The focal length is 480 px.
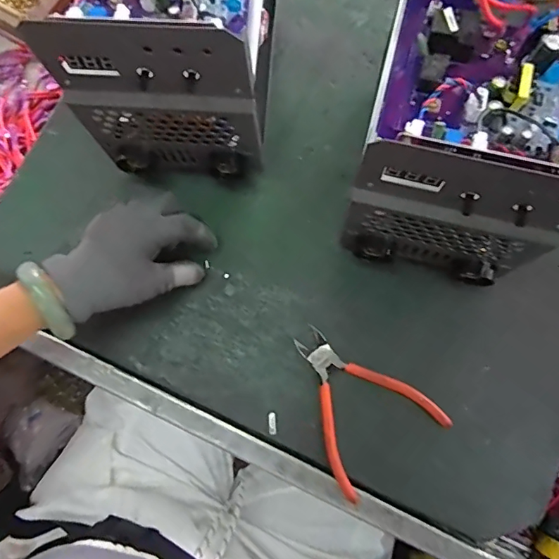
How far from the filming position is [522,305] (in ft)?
1.44

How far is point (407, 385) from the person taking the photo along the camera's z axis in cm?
42.8

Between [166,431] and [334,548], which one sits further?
[166,431]

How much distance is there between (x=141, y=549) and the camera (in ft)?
1.42

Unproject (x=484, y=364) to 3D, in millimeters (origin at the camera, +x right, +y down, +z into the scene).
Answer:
(187, 78, 435)

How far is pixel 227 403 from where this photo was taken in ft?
1.44

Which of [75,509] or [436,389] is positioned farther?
[75,509]

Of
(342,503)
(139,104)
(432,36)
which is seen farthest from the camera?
(342,503)

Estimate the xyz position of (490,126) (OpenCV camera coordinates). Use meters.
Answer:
(0.146, -0.106, 0.330)

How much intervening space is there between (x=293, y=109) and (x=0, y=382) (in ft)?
3.10

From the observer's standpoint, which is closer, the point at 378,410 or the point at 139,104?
the point at 139,104

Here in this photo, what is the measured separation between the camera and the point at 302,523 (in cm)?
52.3

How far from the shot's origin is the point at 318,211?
0.47m

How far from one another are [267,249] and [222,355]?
0.11 m

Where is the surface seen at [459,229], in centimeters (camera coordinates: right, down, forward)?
(13.4, -3.7, 35.4)

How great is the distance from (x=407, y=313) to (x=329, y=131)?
0.20 meters

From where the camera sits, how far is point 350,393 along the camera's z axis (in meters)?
0.43

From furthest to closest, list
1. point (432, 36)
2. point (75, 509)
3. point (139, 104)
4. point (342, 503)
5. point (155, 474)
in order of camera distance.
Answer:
point (155, 474) → point (75, 509) → point (342, 503) → point (139, 104) → point (432, 36)

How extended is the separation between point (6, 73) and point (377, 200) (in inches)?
21.40

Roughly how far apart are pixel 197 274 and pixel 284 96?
0.21m

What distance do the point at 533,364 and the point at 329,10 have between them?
41.9cm

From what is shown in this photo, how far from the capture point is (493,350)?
438 mm

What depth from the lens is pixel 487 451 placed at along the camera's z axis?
419 millimetres
